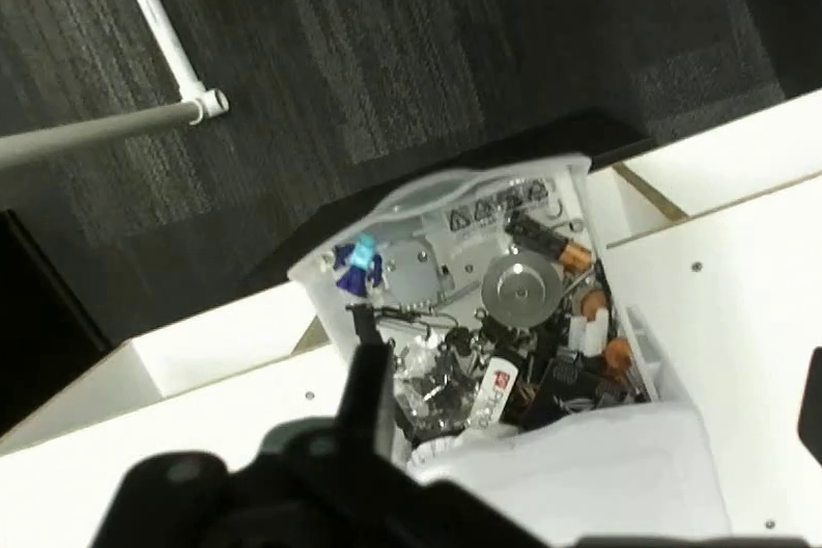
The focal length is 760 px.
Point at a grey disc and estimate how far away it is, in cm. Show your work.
Position in the image: (521, 280)
Edges: (482, 290), (562, 290)
Size in the image = 562 - 482 = 80 px
Real size ~ 4.3 cm
Distance from the camera = focal length * real size / size in the image = 760 * 4.3 / 80 = 40.9 cm
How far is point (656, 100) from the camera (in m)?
1.248
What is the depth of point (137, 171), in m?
1.322
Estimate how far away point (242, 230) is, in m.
1.350
